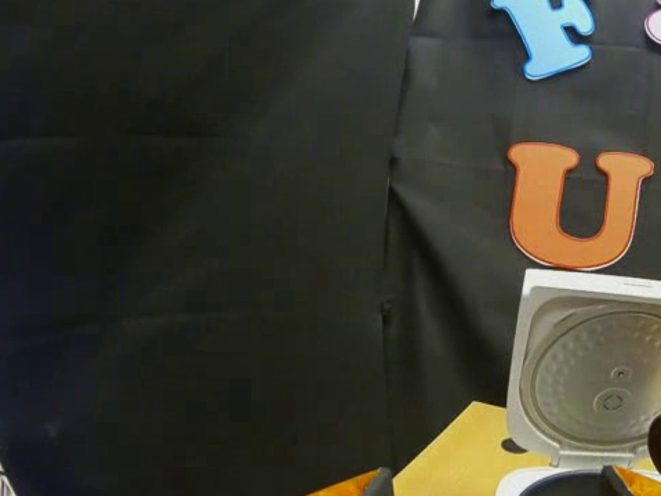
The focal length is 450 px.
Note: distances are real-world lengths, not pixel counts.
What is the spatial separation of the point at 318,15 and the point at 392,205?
0.501m

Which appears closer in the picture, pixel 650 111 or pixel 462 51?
pixel 650 111

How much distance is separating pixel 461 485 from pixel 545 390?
0.281 metres

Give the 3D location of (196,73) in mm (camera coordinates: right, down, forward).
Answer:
(-255, -320, 672)

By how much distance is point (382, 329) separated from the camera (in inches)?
39.57

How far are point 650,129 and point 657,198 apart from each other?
0.567 ft

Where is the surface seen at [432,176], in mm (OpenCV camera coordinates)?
(217, -180, 940)

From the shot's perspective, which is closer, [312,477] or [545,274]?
[545,274]

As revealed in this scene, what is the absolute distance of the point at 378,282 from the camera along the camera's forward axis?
3.222 ft

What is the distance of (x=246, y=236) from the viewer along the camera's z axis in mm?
779

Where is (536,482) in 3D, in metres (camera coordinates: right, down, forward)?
(0.179, 0.262, 0.337)

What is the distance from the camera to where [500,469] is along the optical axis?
55.8 cm

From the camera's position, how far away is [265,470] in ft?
2.657

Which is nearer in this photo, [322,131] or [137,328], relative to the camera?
[137,328]

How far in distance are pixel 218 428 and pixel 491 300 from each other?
0.634 meters

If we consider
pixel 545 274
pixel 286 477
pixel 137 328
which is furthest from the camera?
pixel 286 477

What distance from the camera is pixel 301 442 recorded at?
0.866 metres

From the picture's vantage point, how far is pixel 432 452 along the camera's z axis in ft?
2.050

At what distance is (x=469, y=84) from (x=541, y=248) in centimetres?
45.3

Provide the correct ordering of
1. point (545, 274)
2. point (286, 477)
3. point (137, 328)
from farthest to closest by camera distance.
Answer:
point (286, 477) > point (137, 328) > point (545, 274)

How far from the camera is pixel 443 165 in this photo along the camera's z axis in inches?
36.61

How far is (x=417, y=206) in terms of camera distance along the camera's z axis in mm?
954

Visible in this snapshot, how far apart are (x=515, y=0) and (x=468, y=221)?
0.628 m
